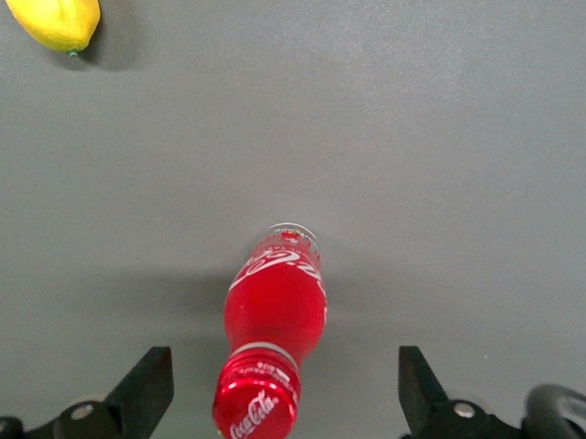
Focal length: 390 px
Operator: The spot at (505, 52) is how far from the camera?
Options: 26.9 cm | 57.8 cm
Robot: 26.9 cm
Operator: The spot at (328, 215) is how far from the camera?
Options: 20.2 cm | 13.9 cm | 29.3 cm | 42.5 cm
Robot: 29.3 cm
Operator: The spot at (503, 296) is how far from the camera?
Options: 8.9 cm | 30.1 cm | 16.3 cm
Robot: 30.1 cm
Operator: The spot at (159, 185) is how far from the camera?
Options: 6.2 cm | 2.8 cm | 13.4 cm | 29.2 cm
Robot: 29.2 cm
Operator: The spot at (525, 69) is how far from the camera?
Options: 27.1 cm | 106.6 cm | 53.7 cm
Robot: 27.1 cm
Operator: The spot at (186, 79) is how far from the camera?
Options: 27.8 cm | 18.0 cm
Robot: 27.8 cm
